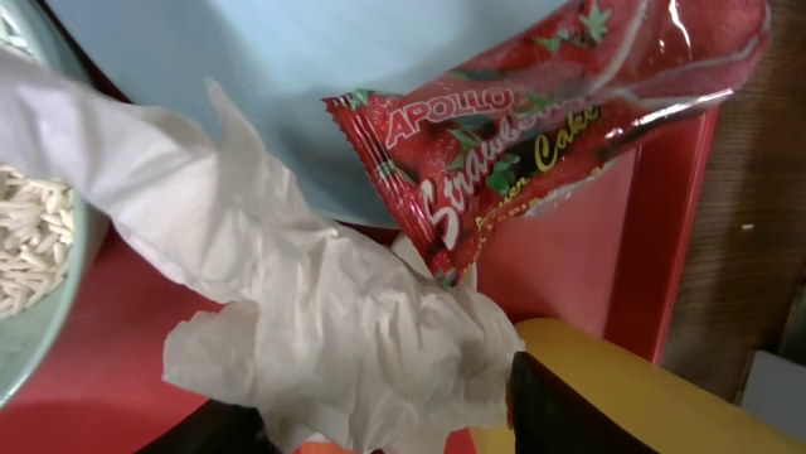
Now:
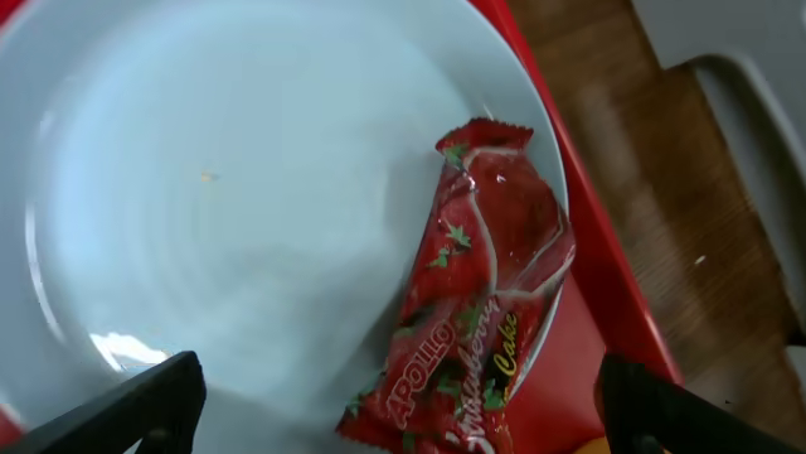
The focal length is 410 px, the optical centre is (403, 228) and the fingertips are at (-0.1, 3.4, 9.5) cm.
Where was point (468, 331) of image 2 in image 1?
[526, 111]
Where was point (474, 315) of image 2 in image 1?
[545, 102]
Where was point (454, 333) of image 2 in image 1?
[511, 103]
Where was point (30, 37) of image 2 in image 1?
out of view
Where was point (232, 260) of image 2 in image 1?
out of view
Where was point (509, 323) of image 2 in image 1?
[584, 115]
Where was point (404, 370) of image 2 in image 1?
[432, 98]
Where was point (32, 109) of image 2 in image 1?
out of view
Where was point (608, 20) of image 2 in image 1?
out of view
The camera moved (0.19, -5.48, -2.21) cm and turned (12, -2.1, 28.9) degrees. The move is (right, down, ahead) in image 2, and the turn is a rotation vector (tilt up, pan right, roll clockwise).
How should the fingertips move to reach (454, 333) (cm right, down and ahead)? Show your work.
Same point in image 1: (511, 103)
Lens distortion: small
Corrected for the turn = (511, 103) rotated by (-12, 2.1, -28.9) degrees = (470, 150)
Disparity in y = 150 - 333 = -183 px
Pixels from centre = 150 - 228 = -78 px
Depth = (focal length × move down - pixels from centre × move ahead) / disparity = (410 × (-5.48) - (-78) × (-2.21)) / (-183) = (-2246.8 - 172.38) / (-183) = -2419.18 / (-183) = 13.2 cm
Right of the camera = (x - centre x) × depth / focal length = (454 - 403) × 13.2 / 410 = 1.6 cm
Down from the camera = (y - centre y) × depth / focal length = (333 - 228) × 13.2 / 410 = 3.4 cm
From the fingertips = (right, down, depth) - fingertips = (1.6, 3.4, 13.2) - (-0.1, 3.4, 9.5) = (1.7, 0.0, 3.7) cm
Would the fingertips close on that exact spot? no
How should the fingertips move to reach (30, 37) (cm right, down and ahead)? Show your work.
Same point in image 1: out of view, so can't triangulate
Estimated depth ≈ 11.4 cm
Right of the camera ≈ -10.5 cm
Down from the camera ≈ -5.4 cm
From the fingertips = (right, down, depth) - fingertips = (-10.5, -5.4, 11.4) - (-0.1, 3.4, 9.5) = (-10.4, -8.8, 1.9) cm
Would the fingertips close on that exact spot? no
